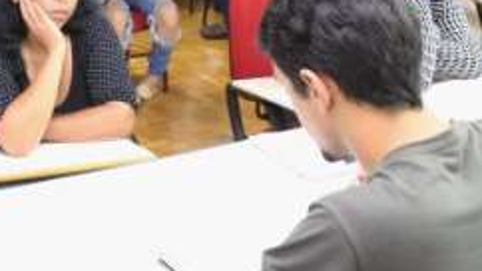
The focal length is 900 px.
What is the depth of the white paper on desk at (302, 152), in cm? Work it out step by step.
Endpoints: (247, 140), (359, 174)
Physical size ≈ 26.2 cm
Size in pixels = sqrt((359 - 247)^2 + (174 - 140)^2) = 117 px
Distance = focal length * physical size / size in pixels = 900 * 26.2 / 117 = 201.5 cm
